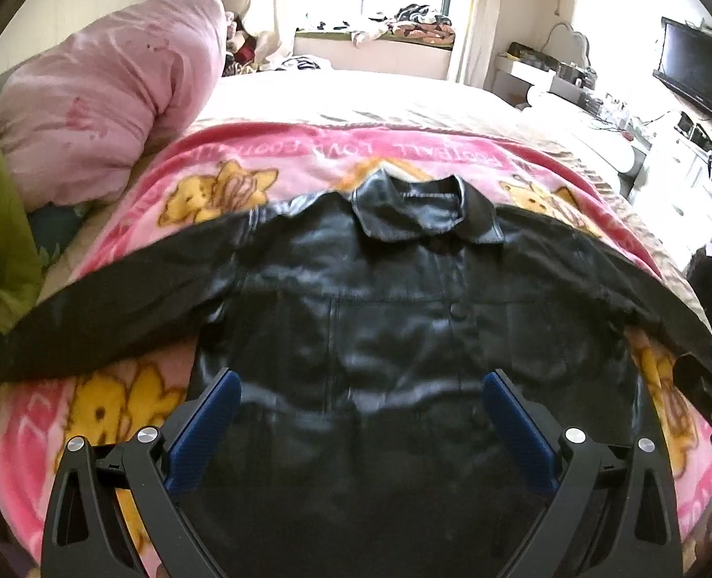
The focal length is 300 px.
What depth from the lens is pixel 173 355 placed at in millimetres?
239

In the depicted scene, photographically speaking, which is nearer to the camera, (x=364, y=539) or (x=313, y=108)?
(x=364, y=539)

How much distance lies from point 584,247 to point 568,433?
0.39 m

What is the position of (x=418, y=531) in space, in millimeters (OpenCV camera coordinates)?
(41, 163, 147)

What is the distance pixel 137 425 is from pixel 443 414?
0.864ft

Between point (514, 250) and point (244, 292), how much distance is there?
0.32 m

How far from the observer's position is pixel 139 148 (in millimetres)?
482

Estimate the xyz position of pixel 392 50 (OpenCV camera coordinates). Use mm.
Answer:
(307, -2100, 1980)

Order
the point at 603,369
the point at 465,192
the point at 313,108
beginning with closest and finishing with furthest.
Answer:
1. the point at 603,369
2. the point at 465,192
3. the point at 313,108

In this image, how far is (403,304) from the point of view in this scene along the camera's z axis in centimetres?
28.8

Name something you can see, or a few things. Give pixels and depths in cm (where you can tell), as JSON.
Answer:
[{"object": "black leather jacket", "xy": [394, 321], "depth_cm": 27.5}, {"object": "bundled pink duvet", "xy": [109, 98]}, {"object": "green cloth", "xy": [2, 243]}, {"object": "pink cartoon-bear blanket", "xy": [288, 156], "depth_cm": 50.4}]

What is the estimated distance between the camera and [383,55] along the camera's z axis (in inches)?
79.52

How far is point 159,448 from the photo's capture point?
61 millimetres

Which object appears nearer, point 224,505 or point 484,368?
point 224,505

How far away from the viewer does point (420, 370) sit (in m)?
0.24

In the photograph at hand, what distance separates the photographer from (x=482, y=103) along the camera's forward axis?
3.324 ft

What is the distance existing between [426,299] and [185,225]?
0.33 m

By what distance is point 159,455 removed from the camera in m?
0.06
